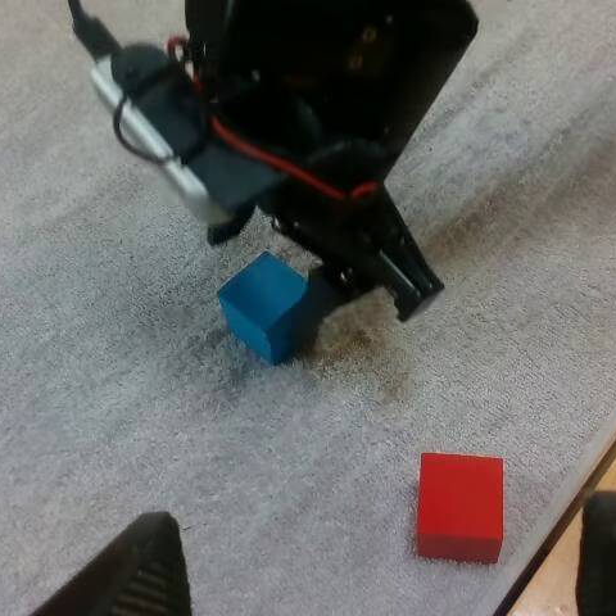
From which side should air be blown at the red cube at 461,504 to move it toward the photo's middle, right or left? Right
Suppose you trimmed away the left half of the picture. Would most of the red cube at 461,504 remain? Yes
